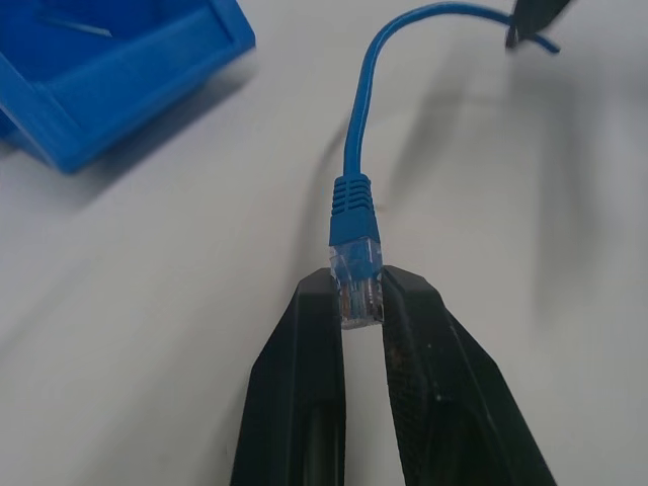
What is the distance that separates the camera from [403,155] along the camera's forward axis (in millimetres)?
187

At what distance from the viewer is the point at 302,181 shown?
0.171 metres

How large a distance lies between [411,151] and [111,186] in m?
0.132

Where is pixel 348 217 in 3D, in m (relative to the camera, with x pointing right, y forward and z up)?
(0.006, 0.102, 0.007)

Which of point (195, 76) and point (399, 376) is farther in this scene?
point (195, 76)

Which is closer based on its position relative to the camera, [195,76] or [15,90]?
[15,90]

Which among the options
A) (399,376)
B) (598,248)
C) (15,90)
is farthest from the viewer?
(598,248)

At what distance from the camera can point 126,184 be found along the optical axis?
0.527ft

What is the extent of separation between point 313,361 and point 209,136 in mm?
144

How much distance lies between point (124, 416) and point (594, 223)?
0.195 m

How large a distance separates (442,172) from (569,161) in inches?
2.69

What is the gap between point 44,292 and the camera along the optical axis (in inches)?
5.23

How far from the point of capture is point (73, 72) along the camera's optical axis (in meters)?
0.141

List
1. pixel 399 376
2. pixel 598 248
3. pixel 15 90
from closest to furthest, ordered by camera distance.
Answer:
pixel 399 376 → pixel 15 90 → pixel 598 248

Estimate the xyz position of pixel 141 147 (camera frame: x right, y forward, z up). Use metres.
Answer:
(-0.079, 0.173, 0.043)

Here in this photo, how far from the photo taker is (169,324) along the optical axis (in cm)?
12.9

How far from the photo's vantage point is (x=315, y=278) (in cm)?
8.8

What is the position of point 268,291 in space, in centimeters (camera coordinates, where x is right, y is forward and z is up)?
(-1.9, 14.0, -1.6)

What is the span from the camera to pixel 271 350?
6.8 cm

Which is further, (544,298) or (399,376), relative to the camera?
(544,298)

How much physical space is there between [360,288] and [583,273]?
0.115 metres

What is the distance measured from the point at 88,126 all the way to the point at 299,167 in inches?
3.24

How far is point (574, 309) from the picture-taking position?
14.8 cm
